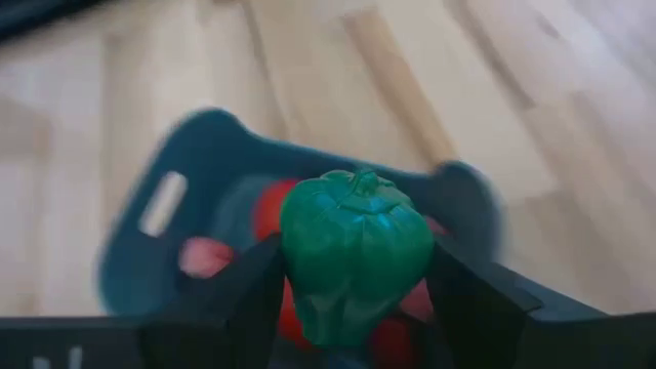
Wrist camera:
[request] How wide is the glossy green toy bell pepper where the fingers would close on it? I need it in inches.
[reply] 1.7 inches
[request] what depth is the glossy green toy bell pepper at
I need it in inches.
[reply] 3.3 inches
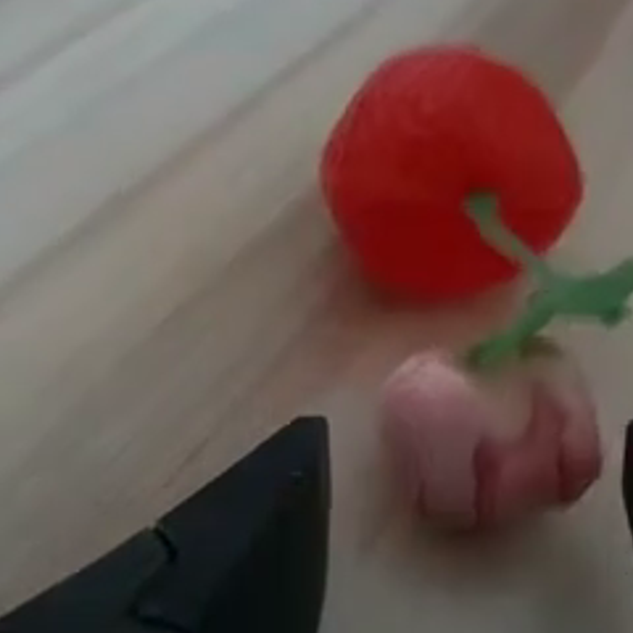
[request] How wide is the red fruit where the fingers would close on it? I need it in inches.
[reply] 1.5 inches
[request] what depth is the red fruit at
I need it in inches.
[reply] 4.8 inches
